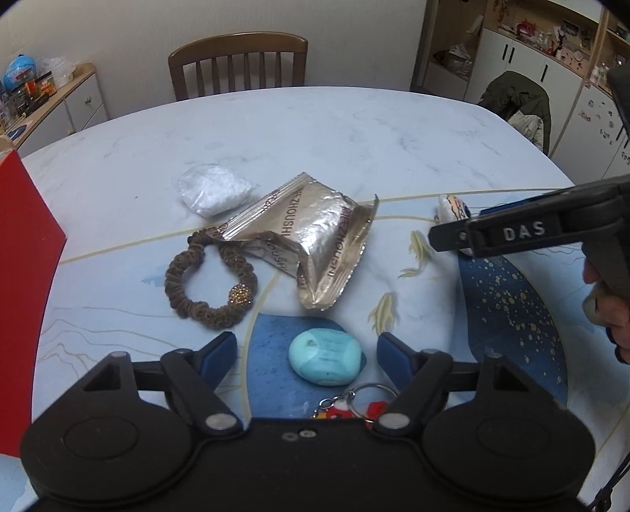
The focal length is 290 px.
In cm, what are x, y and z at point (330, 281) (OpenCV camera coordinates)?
(0.9, 0.7, 16.2)

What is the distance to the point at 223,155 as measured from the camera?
0.268 m

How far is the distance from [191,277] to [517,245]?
19.5cm

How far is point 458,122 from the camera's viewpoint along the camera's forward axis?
36.7 cm

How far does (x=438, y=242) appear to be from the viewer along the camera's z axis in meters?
0.182

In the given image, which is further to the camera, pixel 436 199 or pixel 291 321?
pixel 436 199

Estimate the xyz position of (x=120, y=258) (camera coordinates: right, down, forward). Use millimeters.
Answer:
(-147, -8, 189)

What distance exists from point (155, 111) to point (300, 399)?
0.429 meters

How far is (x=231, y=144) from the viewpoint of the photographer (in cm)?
28.0

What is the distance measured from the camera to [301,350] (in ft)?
0.468

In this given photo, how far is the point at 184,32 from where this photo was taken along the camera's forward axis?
64.4 centimetres

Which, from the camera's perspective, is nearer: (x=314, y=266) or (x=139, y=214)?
(x=314, y=266)

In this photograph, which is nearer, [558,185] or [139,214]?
[139,214]

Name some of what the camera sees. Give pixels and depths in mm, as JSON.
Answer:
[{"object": "crumpled silver foil snack wrapper", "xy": [315, 244], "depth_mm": 166}, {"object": "brown hair scrunchie", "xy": [209, 280], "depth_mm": 182}, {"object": "red keychain charm", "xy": [347, 410], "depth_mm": 139}]

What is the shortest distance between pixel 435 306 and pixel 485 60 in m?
2.479

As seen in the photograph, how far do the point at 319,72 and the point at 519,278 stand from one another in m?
1.030

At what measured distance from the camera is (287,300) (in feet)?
0.581

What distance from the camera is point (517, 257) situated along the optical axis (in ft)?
0.690
